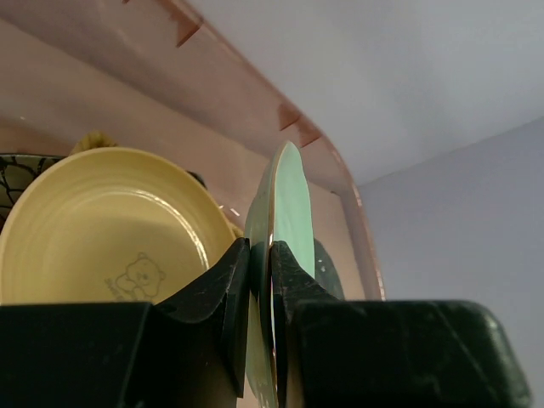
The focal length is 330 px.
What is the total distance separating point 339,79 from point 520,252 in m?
0.494

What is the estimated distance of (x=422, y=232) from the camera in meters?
0.728

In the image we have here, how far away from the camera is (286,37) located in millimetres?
355

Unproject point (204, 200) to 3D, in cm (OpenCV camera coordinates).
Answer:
(-6.2, -0.8, 29.8)

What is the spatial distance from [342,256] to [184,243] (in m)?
0.498

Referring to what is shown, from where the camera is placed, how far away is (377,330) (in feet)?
0.106

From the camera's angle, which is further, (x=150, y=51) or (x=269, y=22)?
(x=269, y=22)

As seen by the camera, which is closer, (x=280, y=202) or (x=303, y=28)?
(x=280, y=202)

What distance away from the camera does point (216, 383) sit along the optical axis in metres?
0.064

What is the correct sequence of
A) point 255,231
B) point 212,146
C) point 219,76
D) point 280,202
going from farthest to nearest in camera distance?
point 212,146, point 219,76, point 280,202, point 255,231

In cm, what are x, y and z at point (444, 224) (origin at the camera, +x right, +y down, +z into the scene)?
(36.4, 3.4, 70.4)

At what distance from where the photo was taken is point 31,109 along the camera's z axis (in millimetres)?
265

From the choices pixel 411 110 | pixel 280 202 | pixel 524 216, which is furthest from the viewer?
pixel 524 216

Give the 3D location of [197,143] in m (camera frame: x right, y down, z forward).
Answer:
(-0.099, -0.085, 0.431)

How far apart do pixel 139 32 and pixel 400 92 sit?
0.379 m

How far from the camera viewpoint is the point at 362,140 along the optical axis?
23.56 inches

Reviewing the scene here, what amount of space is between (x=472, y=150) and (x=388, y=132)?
244mm

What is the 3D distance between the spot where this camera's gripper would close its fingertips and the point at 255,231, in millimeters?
7

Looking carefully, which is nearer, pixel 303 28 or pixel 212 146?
pixel 303 28

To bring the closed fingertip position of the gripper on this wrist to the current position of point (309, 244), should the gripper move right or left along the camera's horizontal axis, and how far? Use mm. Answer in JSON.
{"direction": "right", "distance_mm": 28}

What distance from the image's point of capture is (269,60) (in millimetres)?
380

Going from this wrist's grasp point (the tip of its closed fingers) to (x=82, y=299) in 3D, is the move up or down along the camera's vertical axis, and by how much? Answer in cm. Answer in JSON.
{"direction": "down", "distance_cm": 4.0}

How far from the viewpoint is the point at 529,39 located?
42.2cm

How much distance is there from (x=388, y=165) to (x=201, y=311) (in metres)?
0.719

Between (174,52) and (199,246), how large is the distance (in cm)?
15.8

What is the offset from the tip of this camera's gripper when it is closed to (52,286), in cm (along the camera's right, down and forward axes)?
(-12.1, 2.8, 3.8)

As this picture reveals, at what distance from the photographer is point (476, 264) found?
659 millimetres
